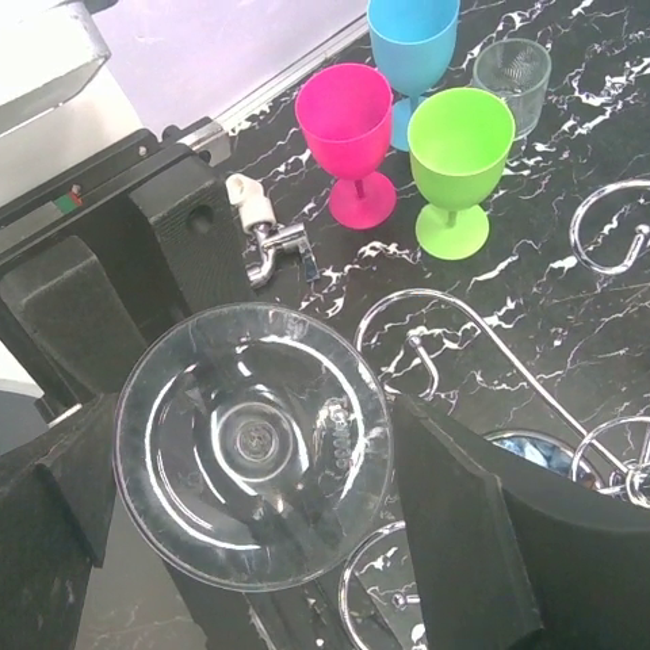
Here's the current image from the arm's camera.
Ignoring sideways offset, the pink plastic goblet is ahead of the fingertips along the gripper's axis by 41.8 centimeters.
I need to move sideways to line up with the pink plastic goblet, and the move is 7.7 centimeters right.
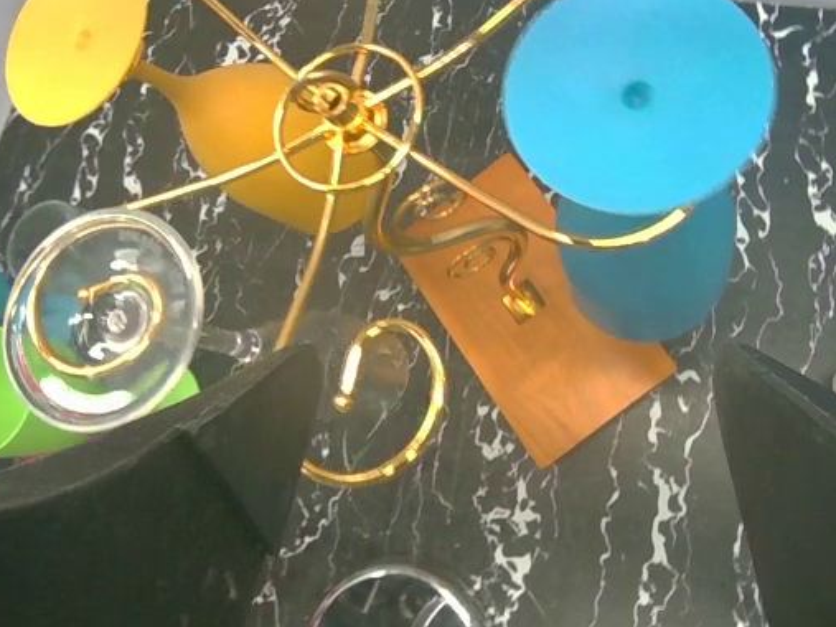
Ignoring sideways offset, the wood block is ahead of the fingertips along the gripper's axis by 18.8 centimeters.
I need to move sideways to line up with the wood block, and the move is 3.3 centimeters right.
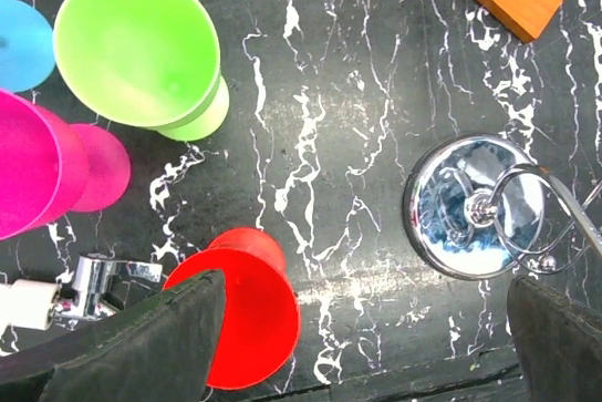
Ignoring sideways offset, the wood block is ahead of the fingertips along the gripper's axis by 37.5 centimeters.
I need to move sideways to line up with the wood block, and the move is 14.7 centimeters right.
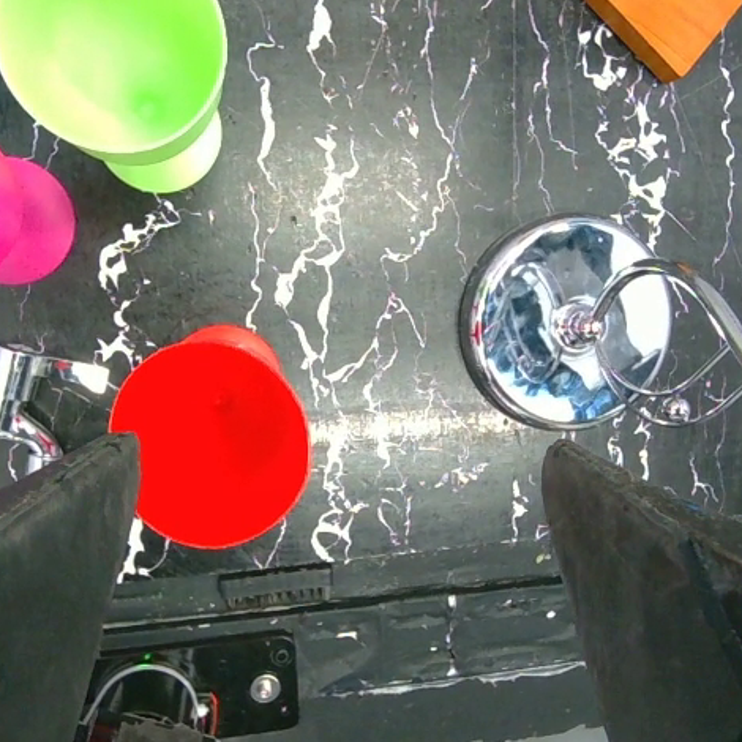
Ignoring sideways offset, the orange wooden block is ahead of the fingertips along the gripper's axis by 36.7 centimeters.
I need to move sideways to line up with the orange wooden block, and the move is 20.4 centimeters right.
